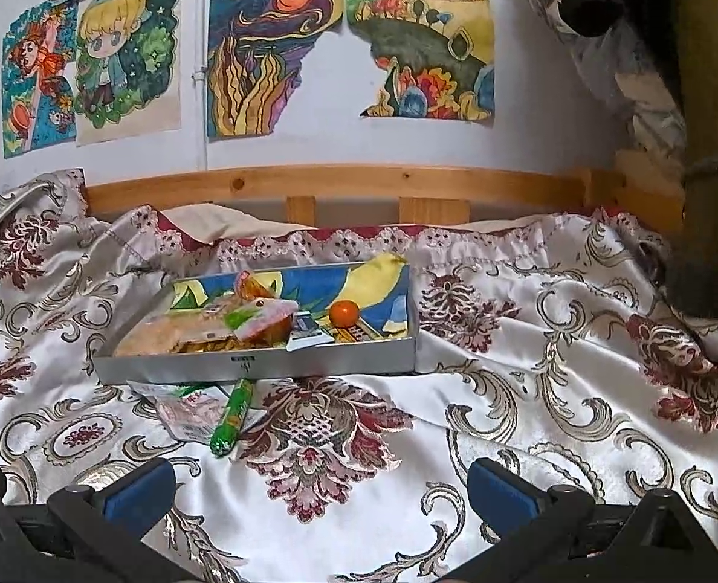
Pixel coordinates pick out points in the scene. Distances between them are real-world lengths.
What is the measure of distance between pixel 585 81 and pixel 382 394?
62.3 centimetres

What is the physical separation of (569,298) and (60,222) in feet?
2.36

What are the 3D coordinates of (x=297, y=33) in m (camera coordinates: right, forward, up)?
(-0.100, 0.727, 0.477)

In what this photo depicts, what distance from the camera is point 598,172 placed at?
67.8cm

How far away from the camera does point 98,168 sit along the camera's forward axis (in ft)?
2.66

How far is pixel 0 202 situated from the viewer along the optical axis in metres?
0.55

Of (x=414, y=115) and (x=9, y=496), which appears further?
(x=414, y=115)

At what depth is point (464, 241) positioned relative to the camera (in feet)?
2.15

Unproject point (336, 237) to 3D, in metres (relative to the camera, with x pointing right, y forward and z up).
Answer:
(-0.031, 0.655, 0.079)

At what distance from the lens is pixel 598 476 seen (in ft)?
0.90

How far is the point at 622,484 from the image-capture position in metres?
0.26

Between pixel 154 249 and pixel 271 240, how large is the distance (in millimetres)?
182

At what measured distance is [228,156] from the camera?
799mm

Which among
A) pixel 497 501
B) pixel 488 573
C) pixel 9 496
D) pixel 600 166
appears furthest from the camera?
pixel 600 166

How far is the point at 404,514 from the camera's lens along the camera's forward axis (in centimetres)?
26.4

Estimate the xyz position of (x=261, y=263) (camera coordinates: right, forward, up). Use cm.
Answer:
(-14.8, 68.8, 4.4)

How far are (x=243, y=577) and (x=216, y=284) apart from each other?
49.6 centimetres

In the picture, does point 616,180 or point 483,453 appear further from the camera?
point 616,180

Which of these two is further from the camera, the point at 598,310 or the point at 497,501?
the point at 598,310

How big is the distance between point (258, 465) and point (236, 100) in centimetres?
69.2

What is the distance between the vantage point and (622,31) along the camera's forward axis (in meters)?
0.42

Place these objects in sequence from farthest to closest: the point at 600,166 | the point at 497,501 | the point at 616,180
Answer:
the point at 600,166, the point at 616,180, the point at 497,501

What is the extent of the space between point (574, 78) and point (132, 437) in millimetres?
871
